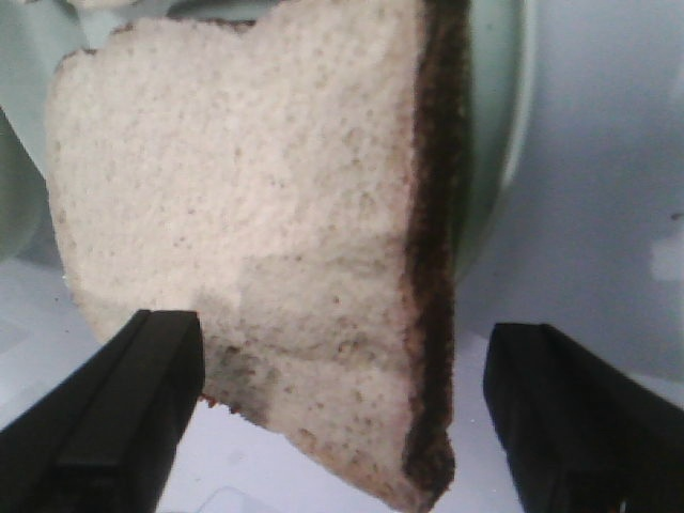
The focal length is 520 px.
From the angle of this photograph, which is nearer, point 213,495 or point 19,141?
point 19,141

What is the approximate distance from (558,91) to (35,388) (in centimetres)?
46.1

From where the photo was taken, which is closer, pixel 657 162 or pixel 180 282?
pixel 657 162

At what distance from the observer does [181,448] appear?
30.4 centimetres

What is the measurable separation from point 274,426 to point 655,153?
10.2cm

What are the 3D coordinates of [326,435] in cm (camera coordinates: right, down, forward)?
(-0.4, 4.6, 11.9)

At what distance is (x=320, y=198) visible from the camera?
0.106 m

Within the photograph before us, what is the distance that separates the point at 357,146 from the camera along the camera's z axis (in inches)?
3.84

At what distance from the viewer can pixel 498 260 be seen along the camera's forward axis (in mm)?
128

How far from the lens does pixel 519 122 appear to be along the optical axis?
0.096 meters

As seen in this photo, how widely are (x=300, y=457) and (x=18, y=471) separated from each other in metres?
0.180

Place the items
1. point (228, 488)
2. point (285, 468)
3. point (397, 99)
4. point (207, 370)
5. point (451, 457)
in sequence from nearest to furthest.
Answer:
point (397, 99) < point (451, 457) < point (207, 370) < point (285, 468) < point (228, 488)

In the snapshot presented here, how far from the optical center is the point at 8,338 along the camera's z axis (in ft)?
1.329

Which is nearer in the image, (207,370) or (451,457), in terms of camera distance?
(451,457)

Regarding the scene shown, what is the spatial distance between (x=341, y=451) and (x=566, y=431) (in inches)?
2.19

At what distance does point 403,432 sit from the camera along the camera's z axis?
105mm

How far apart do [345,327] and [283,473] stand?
168mm

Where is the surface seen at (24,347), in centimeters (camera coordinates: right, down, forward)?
(-23.7, 8.5, 39.2)

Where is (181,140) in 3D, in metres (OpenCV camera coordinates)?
(-0.039, -0.022, 0.128)

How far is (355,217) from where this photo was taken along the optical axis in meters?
0.101

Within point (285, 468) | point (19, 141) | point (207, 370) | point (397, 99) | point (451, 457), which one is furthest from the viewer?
point (285, 468)

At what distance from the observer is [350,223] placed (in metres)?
0.103

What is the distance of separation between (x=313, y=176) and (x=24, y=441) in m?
0.064
